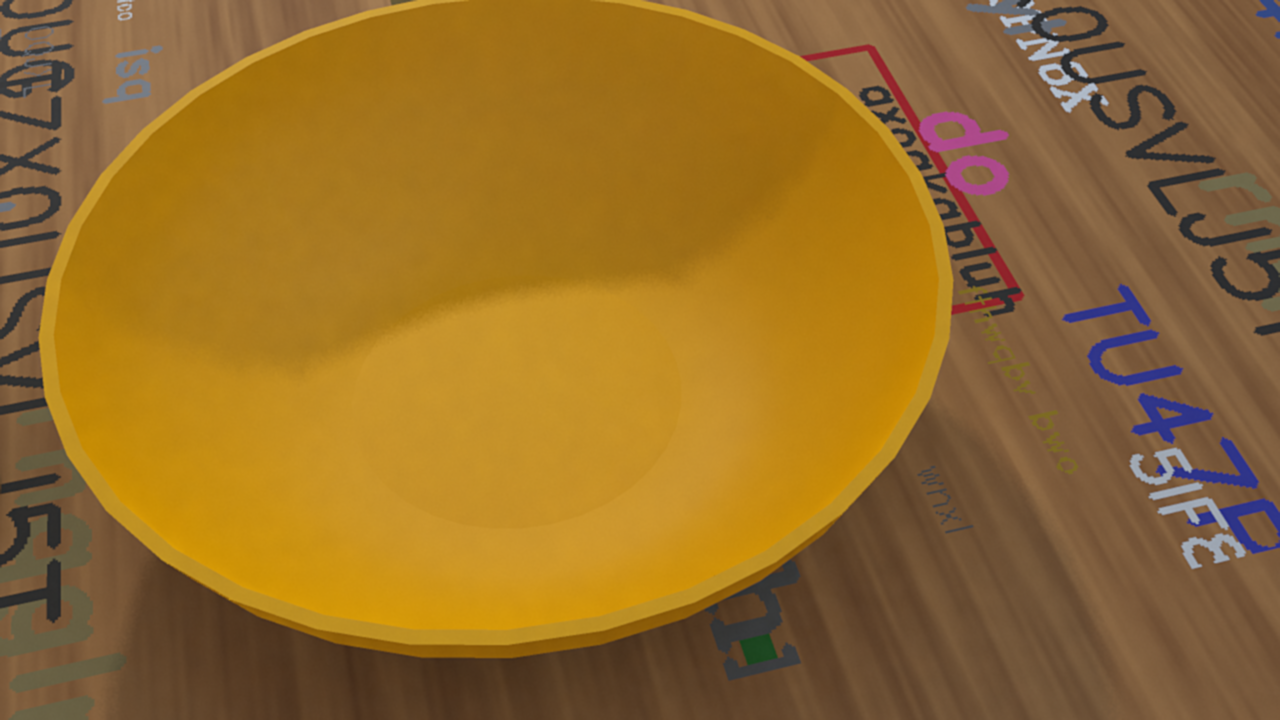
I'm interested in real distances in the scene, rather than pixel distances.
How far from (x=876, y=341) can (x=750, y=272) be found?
49 mm

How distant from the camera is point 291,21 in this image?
18.07 inches

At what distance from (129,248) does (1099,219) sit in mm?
249

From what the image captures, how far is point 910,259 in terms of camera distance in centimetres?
32.7

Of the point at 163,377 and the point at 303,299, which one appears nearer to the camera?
the point at 163,377

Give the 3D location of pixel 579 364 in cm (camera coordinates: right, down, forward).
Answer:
(-1.5, 0.1, 35.8)

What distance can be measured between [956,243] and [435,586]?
17.0 centimetres

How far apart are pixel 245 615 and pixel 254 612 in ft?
0.18

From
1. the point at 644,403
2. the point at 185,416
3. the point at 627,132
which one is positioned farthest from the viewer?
the point at 627,132

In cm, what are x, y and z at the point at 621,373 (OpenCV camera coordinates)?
(-0.4, 0.3, 35.6)

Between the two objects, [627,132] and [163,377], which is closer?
[163,377]

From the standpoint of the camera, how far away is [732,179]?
375 millimetres

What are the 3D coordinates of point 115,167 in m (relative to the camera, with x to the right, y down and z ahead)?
(-0.121, -0.044, 0.337)

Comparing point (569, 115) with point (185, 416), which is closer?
point (185, 416)

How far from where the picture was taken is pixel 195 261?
13.85 inches

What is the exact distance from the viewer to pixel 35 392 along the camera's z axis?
0.36 meters

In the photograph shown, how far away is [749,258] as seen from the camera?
1.206ft

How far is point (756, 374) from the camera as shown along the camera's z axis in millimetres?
350

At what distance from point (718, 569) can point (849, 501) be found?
0.04m

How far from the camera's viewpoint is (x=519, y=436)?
34.4 cm

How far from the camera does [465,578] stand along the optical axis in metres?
0.32

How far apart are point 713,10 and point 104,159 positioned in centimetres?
18.8

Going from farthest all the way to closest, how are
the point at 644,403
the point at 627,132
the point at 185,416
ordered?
1. the point at 627,132
2. the point at 644,403
3. the point at 185,416
